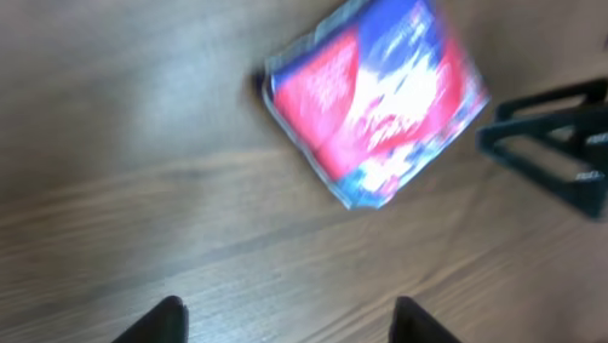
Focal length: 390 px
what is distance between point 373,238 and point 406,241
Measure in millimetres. 36 mm
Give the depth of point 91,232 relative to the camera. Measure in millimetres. 255 mm
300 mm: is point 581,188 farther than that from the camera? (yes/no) No
